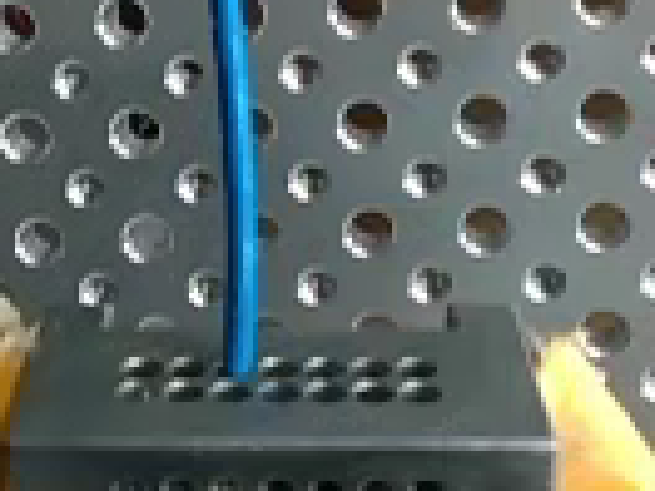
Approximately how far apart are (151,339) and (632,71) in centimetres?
14.7

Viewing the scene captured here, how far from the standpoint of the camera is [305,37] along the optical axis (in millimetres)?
251

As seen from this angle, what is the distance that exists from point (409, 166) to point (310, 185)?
1.8cm

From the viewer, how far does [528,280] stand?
265 millimetres

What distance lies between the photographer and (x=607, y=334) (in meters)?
0.271

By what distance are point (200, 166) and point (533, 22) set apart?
6.2 cm

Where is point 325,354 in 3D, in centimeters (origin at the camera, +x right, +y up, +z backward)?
(0.0, -0.9, -12.0)

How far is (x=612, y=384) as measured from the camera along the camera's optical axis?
0.271 metres

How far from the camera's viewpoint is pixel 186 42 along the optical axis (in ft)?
0.827

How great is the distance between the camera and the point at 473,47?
0.249m

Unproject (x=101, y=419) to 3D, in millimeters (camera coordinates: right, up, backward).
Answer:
(-17, -13, -111)

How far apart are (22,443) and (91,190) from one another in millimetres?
161

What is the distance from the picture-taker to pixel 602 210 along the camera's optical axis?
0.856 ft

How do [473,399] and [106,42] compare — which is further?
[106,42]

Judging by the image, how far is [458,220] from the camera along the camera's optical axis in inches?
10.28

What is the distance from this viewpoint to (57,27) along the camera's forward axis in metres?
0.253

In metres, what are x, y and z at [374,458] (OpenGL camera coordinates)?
(0.003, -0.015, -0.108)

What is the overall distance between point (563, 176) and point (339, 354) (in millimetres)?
144

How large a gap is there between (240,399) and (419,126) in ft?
0.478
